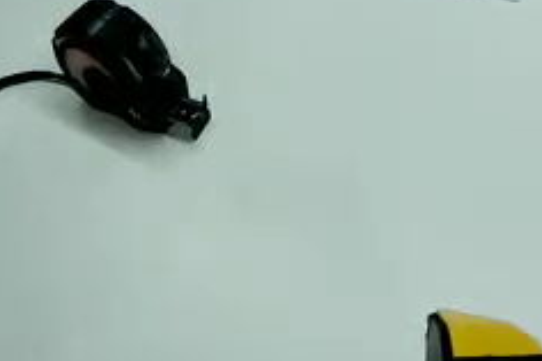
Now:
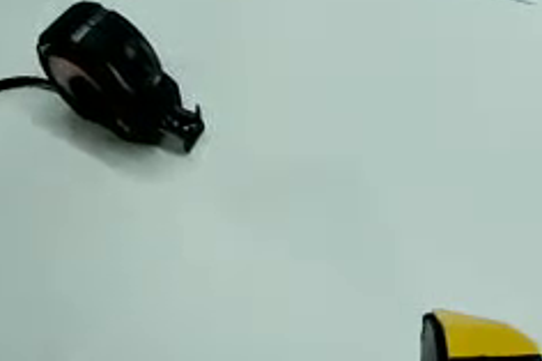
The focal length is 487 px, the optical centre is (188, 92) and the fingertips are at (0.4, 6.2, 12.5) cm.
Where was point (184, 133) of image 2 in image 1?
[191, 121]
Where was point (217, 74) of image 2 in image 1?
[221, 73]
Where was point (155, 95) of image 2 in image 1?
[164, 86]
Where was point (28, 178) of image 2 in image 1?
[40, 167]
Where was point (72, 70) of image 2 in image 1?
[87, 61]
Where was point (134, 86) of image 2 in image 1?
[145, 76]
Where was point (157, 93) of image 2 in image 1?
[166, 84]
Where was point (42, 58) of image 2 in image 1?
[57, 51]
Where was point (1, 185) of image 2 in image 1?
[13, 174]
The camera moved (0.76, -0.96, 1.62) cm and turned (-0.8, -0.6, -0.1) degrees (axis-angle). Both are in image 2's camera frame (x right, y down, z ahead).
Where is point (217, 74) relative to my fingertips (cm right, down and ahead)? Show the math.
In image 1: (221, 73)
Lens distortion: small
Corrected for the turn = (221, 73) rotated by (0.8, 0.6, 0.1) degrees = (226, 66)
Parallax in x = 226 − 217 = 9 px, too small to triangulate
Depth by eye ≈ 36.0 cm
Right of the camera = (x − centre x) × depth / focal length = (217 − 188) × 36.0 / 487 = 2.1 cm
Down from the camera = (y − centre y) × depth / focal length = (74 − 92) × 36.0 / 487 = -1.3 cm
From the fingertips = (right, down, depth) − fingertips = (2.1, -1.3, 36.0) − (0.4, 6.2, 12.5) = (1.7, -7.5, 23.5) cm
Between the fingers? no
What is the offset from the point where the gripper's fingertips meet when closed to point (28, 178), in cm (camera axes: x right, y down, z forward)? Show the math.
In image 1: (40, 167)
Lens distortion: small
Corrected for the turn = (40, 167) rotated by (0.8, 0.6, 0.1) degrees = (46, 160)
Parallax in x = 46 − 28 = 18 px
Pixels from centre = 46 − 188 = -142 px
Depth = (focal length × move right − pixels from centre × move ahead) / parallax = (487 × 0.76 − (-142) × 1.62) / 18 = (370.12 − (-230.04)) / 18 = 600.16 / 18 = 33.3 cm
Right of the camera ≈ -11.5 cm
Down from the camera ≈ 6.1 cm
From the fingertips = (right, down, depth) − fingertips = (-11.5, 6.1, 33.3) − (0.4, 6.2, 12.5) = (-11.9, -0.1, 20.8) cm
Between the fingers? no
